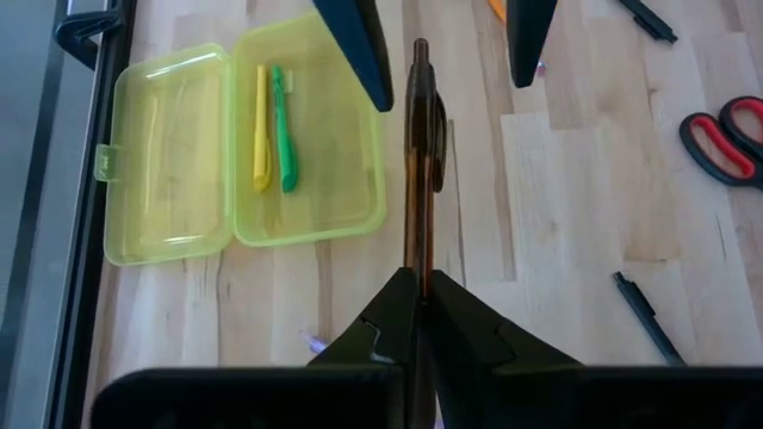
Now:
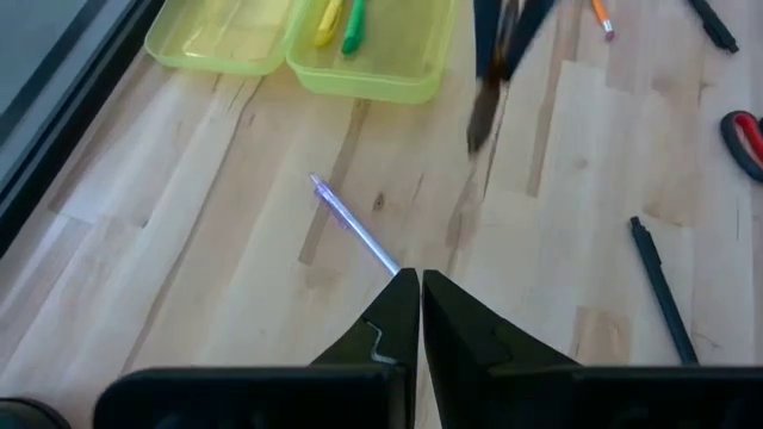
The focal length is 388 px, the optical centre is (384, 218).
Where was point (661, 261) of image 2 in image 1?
[653, 311]
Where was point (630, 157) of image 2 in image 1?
[596, 204]
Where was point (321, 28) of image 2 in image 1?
[256, 175]
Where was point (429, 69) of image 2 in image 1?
[372, 177]
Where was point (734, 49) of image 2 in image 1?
[673, 39]
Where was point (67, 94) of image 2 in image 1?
[61, 331]
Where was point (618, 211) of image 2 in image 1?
[599, 268]
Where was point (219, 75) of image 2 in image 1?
[184, 259]
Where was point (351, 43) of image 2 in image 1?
[289, 181]
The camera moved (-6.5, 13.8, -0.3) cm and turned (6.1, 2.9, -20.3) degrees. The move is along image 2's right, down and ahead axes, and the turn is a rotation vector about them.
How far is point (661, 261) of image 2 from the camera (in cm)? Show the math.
Match in image 1: (653, 311)
Lens distortion: small
Corrected for the turn = (653, 311) rotated by (-6.1, -2.9, 20.3) degrees = (580, 438)
Disparity in y = 438 − 261 = 177 px
Pixels from centre = 438 − 218 = 220 px
Depth = (focal length × move down − pixels from centre × move ahead) ÷ disparity = (388 × 13.8 − 220 × (-0.3)) ÷ 177 = (5354.4 − (-66)) ÷ 177 = 5420.4 ÷ 177 = 30.6 cm
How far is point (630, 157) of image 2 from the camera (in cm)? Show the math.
Match in image 1: (596, 204)
Lens distortion: small
Corrected for the turn = (596, 204) rotated by (-6.1, -2.9, 20.3) degrees = (559, 314)
Disparity in y = 314 − 157 = 157 px
Pixels from centre = 314 − 218 = 96 px
Depth = (focal length × move down − pixels from centre × move ahead) ÷ disparity = (388 × 13.8 − 96 × (-0.3)) ÷ 157 = (5354.4 − (-28.8)) ÷ 157 = 5383.2 ÷ 157 = 34.3 cm
